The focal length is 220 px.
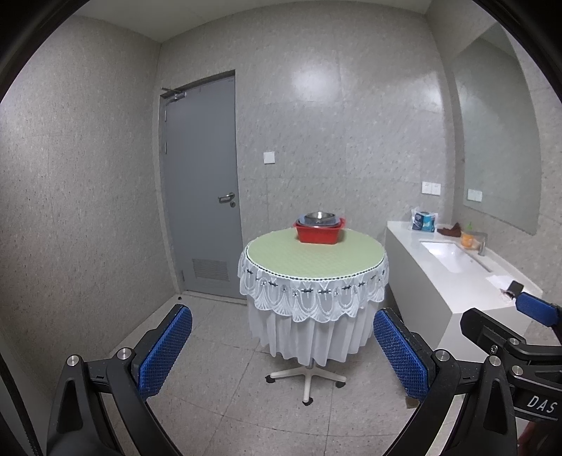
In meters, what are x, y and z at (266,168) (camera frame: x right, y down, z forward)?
(-0.127, -0.554, 1.780)

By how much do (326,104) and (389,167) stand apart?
72.8 centimetres

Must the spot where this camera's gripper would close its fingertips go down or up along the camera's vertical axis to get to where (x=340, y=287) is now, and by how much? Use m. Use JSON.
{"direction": "down", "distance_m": 0.138}

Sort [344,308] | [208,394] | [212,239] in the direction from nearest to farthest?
[344,308] → [208,394] → [212,239]

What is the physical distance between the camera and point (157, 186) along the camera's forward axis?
1.887m

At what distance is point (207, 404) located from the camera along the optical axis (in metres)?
1.034

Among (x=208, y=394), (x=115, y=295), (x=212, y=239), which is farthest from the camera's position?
(x=212, y=239)

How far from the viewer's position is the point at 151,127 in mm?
1689

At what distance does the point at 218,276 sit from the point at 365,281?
5.758ft

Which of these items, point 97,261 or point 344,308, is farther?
point 97,261

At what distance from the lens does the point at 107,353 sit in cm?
120.5

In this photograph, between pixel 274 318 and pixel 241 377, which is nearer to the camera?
pixel 274 318

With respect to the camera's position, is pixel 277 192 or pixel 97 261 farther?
pixel 277 192

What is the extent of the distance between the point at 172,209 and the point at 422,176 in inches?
92.14

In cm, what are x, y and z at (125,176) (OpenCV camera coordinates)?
(-128.3, -48.8, 148.2)

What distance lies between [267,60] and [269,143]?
759mm

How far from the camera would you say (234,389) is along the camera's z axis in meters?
1.168

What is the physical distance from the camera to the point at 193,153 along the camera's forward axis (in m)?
1.813

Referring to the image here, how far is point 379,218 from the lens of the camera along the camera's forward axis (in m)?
1.830

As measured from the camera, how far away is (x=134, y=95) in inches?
53.68

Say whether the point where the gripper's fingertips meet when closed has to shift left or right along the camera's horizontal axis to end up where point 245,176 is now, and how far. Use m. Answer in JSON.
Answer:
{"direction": "left", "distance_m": 0.301}

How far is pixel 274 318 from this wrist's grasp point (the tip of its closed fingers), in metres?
0.724

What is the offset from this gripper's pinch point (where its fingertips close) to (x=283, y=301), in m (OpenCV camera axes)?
(0.007, 0.195, 0.649)

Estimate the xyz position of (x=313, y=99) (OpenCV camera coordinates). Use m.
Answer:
(0.250, -1.094, 1.551)

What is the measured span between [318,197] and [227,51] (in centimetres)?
155.8

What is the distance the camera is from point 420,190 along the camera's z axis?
1690 mm

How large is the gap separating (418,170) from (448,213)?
1.546ft
